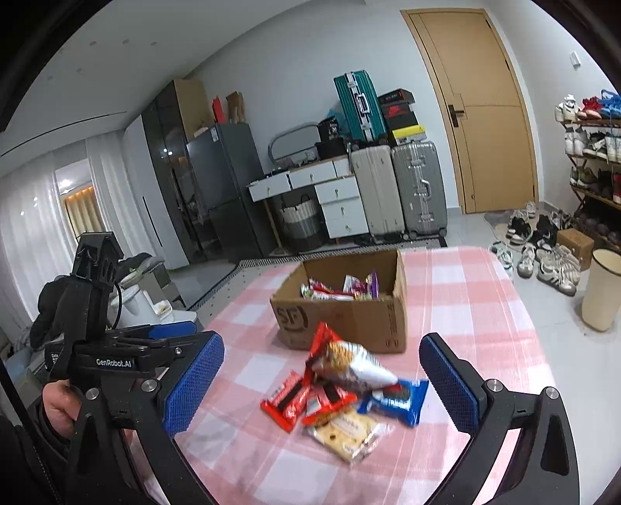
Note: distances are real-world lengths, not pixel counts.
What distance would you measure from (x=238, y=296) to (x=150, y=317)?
38.5 cm

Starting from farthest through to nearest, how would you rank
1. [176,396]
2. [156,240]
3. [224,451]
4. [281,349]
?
[156,240]
[281,349]
[224,451]
[176,396]

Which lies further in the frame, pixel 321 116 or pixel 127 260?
pixel 321 116

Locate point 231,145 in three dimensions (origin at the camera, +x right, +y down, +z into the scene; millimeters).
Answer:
(-930, -1265, 2081)

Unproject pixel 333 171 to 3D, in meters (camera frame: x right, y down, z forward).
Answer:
(0.096, -0.832, 1.908)

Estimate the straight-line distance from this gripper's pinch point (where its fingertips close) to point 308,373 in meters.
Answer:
0.203

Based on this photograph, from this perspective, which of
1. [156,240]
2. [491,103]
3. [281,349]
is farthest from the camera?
[156,240]

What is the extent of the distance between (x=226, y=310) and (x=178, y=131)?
279.3 cm

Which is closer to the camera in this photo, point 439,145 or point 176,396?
point 176,396

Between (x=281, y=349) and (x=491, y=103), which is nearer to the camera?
(x=281, y=349)

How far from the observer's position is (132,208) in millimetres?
2782

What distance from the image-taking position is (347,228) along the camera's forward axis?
6.967 ft

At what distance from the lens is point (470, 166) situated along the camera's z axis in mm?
1964

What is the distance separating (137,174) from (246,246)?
233.3 cm

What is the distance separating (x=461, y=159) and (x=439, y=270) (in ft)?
7.100

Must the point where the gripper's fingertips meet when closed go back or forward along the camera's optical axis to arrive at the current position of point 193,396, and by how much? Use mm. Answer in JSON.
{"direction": "back", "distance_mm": 58}

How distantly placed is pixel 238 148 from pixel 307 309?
2.404 meters

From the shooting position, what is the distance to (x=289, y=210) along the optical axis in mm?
2181

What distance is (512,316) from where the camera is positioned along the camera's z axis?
12.33 inches

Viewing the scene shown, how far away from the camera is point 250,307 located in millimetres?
613

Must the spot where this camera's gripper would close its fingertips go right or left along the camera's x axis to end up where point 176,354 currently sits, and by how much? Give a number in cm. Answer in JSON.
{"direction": "left", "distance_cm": 10.7}

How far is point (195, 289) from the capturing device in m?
2.349

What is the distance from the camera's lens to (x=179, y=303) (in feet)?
6.278

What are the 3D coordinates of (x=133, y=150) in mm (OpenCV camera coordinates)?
(-2877, -1820, 2428)

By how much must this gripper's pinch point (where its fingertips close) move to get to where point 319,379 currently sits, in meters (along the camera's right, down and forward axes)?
(-0.005, 0.108, 0.160)

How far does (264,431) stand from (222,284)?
7.045 ft

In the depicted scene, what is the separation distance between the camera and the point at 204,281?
8.176 feet
